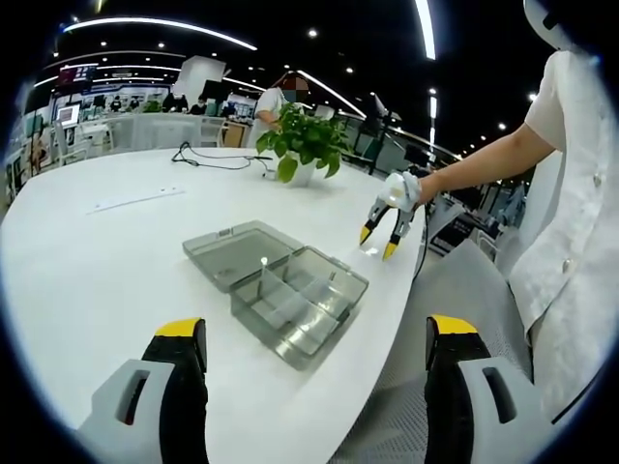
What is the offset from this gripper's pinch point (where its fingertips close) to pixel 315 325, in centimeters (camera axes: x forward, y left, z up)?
(13.0, 0.1, -6.5)

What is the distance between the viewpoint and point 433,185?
39.3 centimetres

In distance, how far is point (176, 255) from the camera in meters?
0.265

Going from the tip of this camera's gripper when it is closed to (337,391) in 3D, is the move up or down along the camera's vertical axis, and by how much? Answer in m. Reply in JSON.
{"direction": "down", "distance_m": 0.114}

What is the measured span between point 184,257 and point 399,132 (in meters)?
5.859

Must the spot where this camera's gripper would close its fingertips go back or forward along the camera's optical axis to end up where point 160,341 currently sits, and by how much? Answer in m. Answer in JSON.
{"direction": "back", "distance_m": 0.055}

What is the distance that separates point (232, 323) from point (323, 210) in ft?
1.521

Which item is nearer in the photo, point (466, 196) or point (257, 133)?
point (257, 133)

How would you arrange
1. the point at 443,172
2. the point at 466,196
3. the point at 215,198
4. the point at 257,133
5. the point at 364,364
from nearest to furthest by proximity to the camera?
the point at 364,364, the point at 443,172, the point at 215,198, the point at 257,133, the point at 466,196

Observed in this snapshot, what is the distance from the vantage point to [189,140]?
3.176ft

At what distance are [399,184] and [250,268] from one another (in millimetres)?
298

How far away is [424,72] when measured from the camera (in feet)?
8.395

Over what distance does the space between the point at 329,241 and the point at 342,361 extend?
0.943ft

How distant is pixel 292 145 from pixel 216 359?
0.648m

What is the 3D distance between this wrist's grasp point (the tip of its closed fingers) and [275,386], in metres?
0.114

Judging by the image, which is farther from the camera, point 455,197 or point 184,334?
point 455,197

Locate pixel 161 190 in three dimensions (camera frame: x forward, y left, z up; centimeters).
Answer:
(41.6, 40.0, 10.4)

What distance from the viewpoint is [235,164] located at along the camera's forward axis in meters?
0.809

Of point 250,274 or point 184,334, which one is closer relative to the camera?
point 184,334

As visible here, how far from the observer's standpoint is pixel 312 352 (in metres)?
0.162

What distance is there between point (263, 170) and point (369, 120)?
5.481ft

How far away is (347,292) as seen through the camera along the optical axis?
29.9 cm

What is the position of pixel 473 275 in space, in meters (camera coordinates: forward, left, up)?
(0.262, -0.271, -0.075)

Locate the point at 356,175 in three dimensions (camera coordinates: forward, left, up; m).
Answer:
(1.512, -0.328, 0.427)

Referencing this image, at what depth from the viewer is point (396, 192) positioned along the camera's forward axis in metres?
0.358

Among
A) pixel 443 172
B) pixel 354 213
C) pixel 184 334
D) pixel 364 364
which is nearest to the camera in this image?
pixel 184 334

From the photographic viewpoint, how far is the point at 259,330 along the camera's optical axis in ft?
0.649
